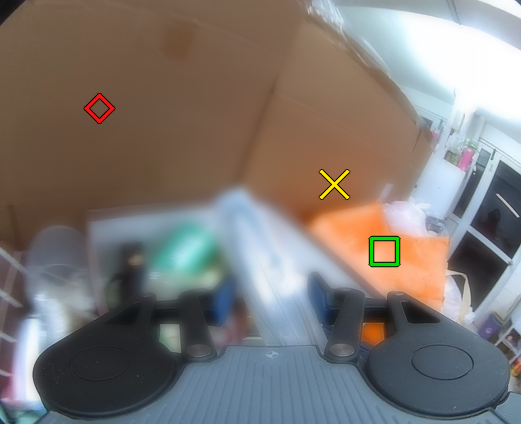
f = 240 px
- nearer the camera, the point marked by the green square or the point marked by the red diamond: the point marked by the red diamond
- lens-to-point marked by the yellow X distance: 0.55 m
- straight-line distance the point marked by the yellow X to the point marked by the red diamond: 0.49 m
